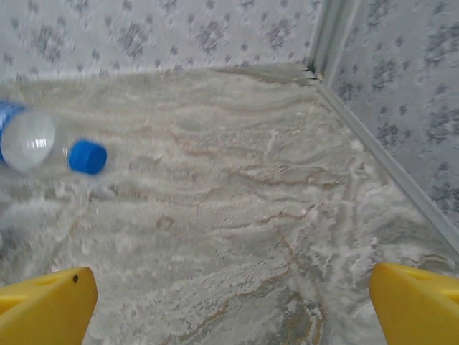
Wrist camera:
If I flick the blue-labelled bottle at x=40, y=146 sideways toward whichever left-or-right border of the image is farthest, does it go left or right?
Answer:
right
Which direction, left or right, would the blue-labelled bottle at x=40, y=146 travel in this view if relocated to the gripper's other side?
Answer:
right
